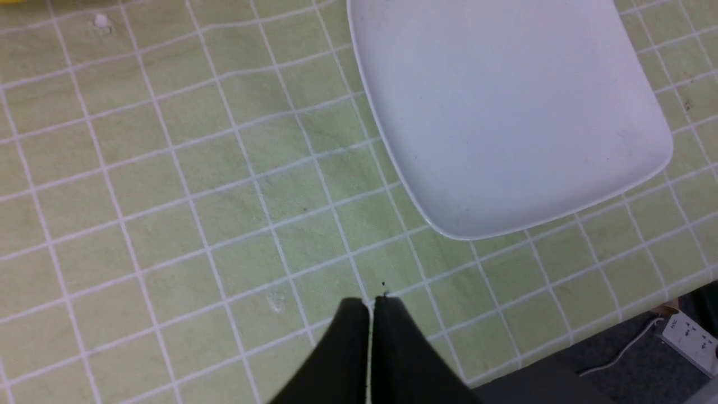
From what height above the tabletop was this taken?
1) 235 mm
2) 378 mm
2) 378 mm
